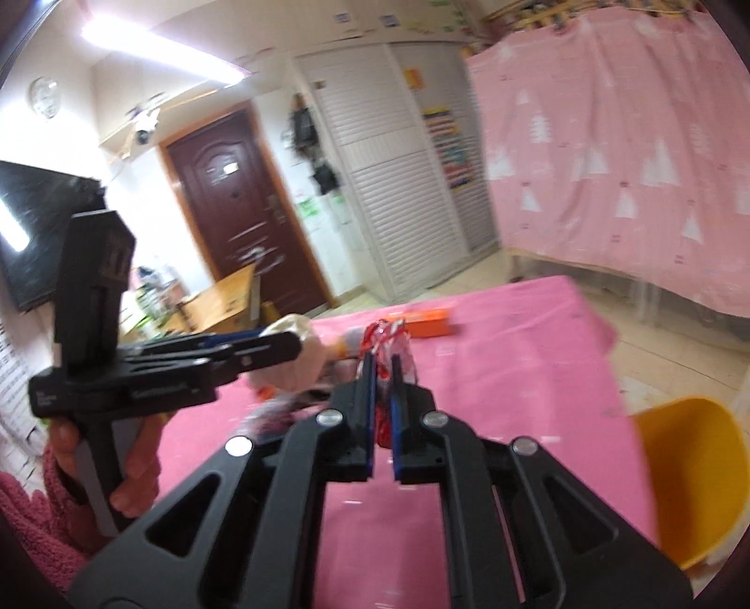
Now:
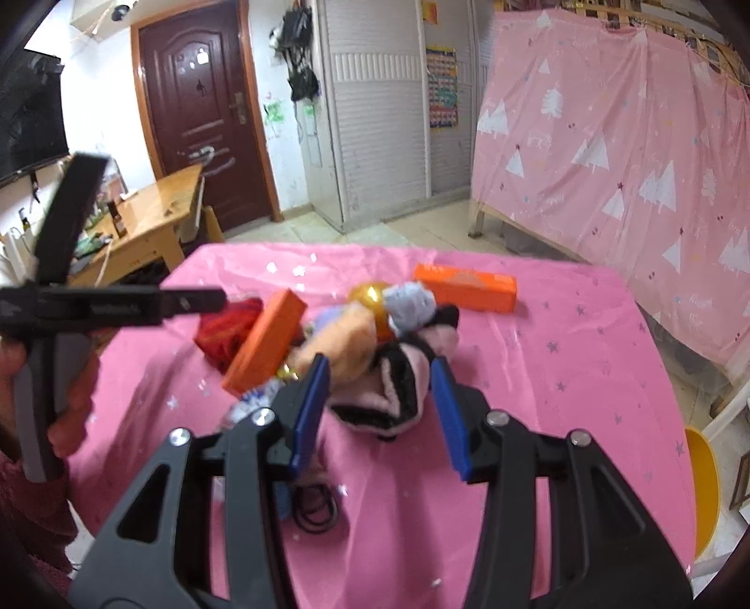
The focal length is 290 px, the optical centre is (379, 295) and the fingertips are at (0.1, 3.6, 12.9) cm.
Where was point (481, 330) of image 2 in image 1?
[423, 351]
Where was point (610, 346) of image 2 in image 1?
[536, 341]
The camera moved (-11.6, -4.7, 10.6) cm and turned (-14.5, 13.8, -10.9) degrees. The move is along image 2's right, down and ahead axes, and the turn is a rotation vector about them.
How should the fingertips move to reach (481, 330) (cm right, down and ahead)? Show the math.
Same point in image 1: (423, 351)
Lens distortion: small
Without the rotation = (423, 351) rotated by (14.5, -13.8, 10.9) degrees = (348, 277)
Shift in x = 348 - 481 = -133 px
Pixels from centre = 348 - 379 = -31 px
Depth = (focal length × move right - pixels from centre × move ahead) / shift = (290 × (-11.6) - (-31) × 10.6) / (-133) = (-3364 - (-328.6)) / (-133) = -3035.4 / (-133) = 22.8 cm
Right of the camera ≈ 8.4 cm
Down from the camera ≈ 3.0 cm
Offset = (right, down, depth) - fingertips = (8.4, 3.0, 22.8) - (0.1, 3.6, 12.9) = (8.3, -0.6, 9.9) cm
Between the fingers? no
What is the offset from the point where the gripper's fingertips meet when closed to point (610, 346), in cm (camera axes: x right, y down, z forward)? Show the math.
Same point in image 1: (536, 341)
Lens distortion: too large to triangulate
Depth ≈ 19.0 cm
Right of the camera ≈ 20.2 cm
Down from the camera ≈ 4.5 cm
Offset = (right, down, depth) - fingertips = (20.2, 4.5, 19.0) - (0.1, 3.6, 12.9) = (20.1, 0.9, 6.1) cm
Between the fingers? no
